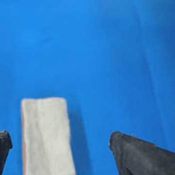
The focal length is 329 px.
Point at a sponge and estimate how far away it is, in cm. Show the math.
Position in the image: (47, 142)
Edges: (23, 143), (70, 142)
Apparent size = sqrt((70 - 23)**2 + (143 - 142)**2) = 47 px
True size ~ 5.5 cm
Distance = focal length * true size / apparent size = 329 * 5.5 / 47 = 38.5 cm
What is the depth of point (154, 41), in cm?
51.8
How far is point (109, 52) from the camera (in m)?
0.50
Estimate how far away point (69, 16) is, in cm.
52.9
